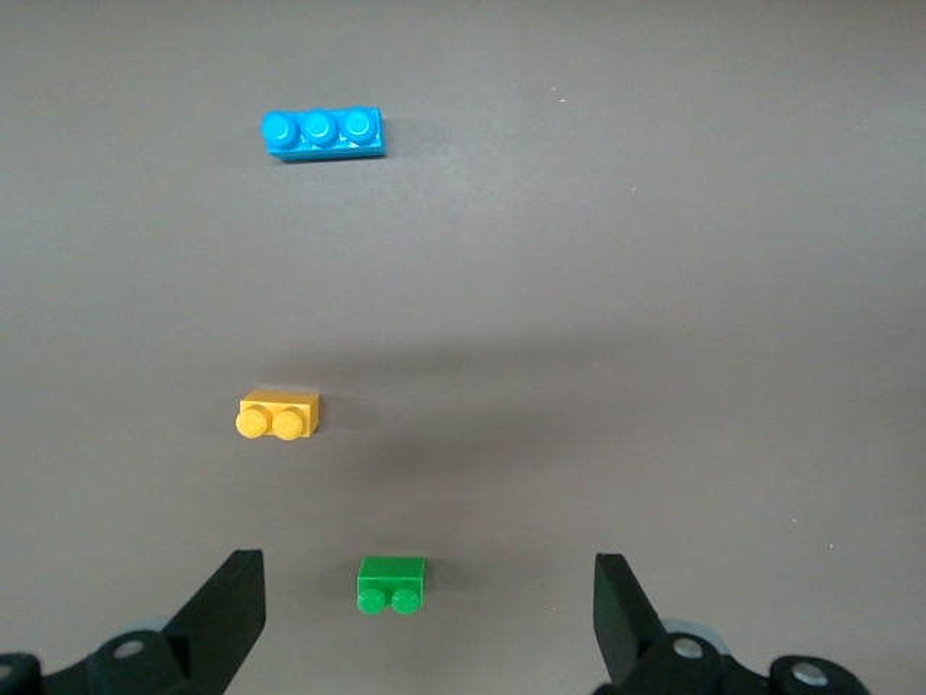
forward distance from the gripper tips along the gripper's axis to the blue brick at pixel [323, 133]: 301mm.
the green brick at pixel [392, 585] depth estimate: 535mm.
Camera frame vertical offset sign from the tool axis for the blue brick at pixel [323, 133]: Up.
the yellow block at pixel [279, 417] lateral displacement from the gripper axis: 153mm to the left.
Up or down in image to aim the fingers at the green brick at pixel [392, 585]: Down.
